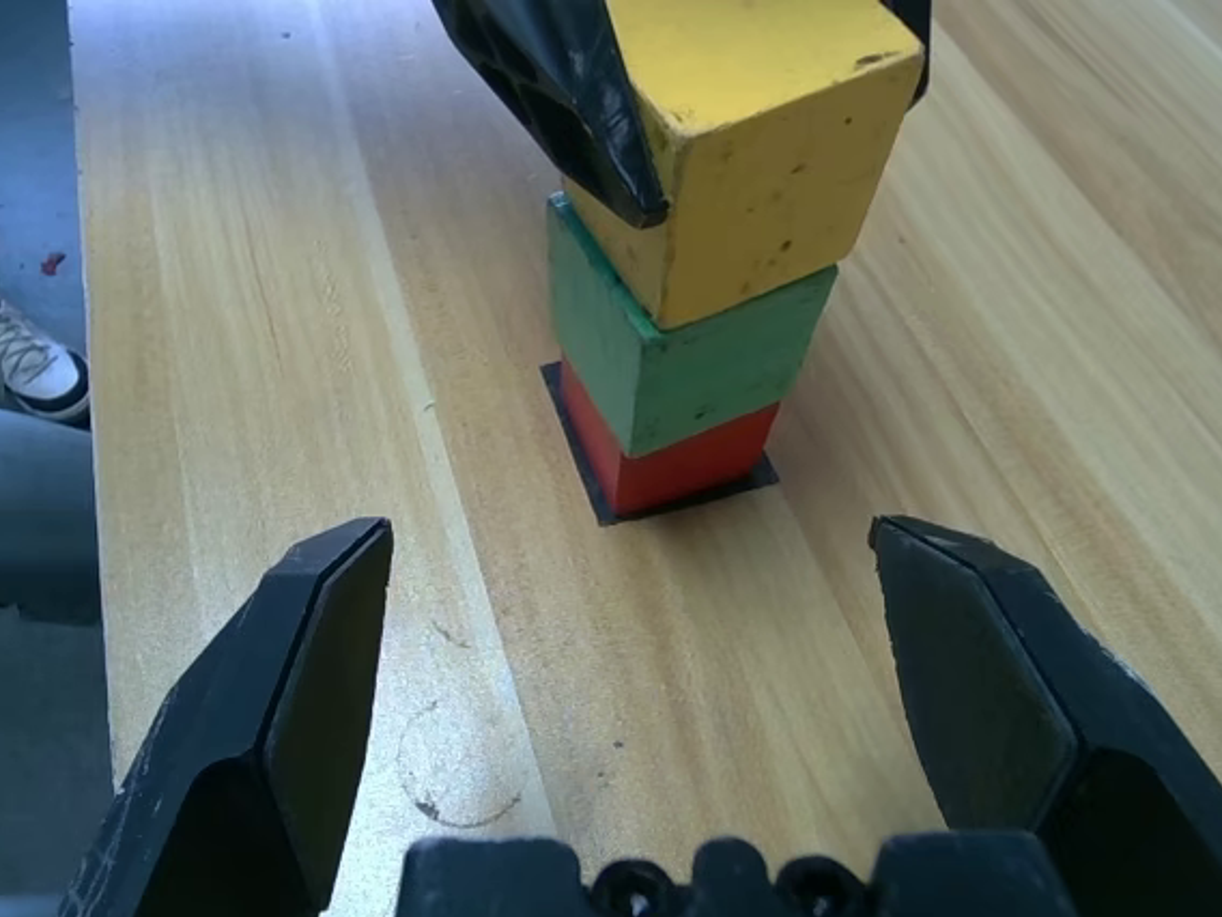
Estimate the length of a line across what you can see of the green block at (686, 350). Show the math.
Actual span ≈ 5.7 cm
Endpoints: (551, 314), (794, 379)
Apparent span = √((794 - 551)² + (379 - 314)²) = 252 px
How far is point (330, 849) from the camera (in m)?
0.102
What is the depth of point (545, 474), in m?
0.218
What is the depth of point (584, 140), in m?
0.129
